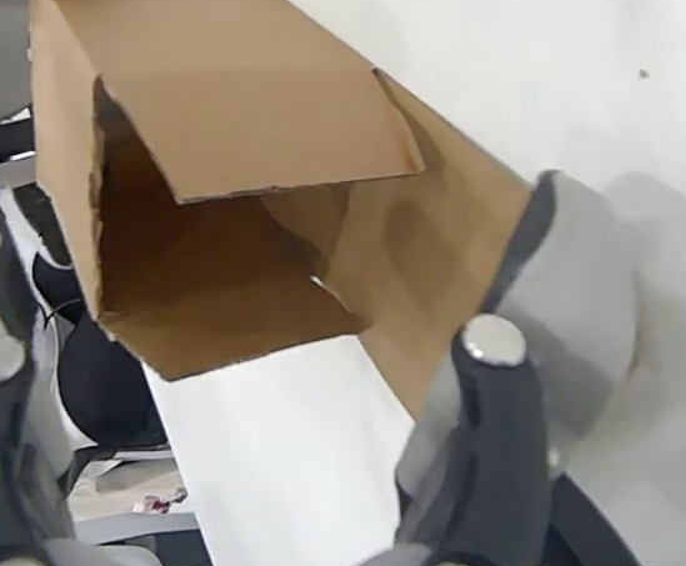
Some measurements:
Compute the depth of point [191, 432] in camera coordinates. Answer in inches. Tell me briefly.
Point [191, 432] has a depth from the camera of 15.7 inches.

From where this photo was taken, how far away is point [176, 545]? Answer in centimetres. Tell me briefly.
From the viewpoint of this photo, point [176, 545] is 62.0 centimetres away.

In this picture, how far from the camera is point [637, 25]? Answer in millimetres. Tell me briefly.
The distance between the lens and point [637, 25] is 103 millimetres.

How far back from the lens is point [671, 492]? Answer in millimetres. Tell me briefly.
In camera coordinates, point [671, 492] has a depth of 121 millimetres.

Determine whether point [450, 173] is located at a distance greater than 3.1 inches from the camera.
Yes

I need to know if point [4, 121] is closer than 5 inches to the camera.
No

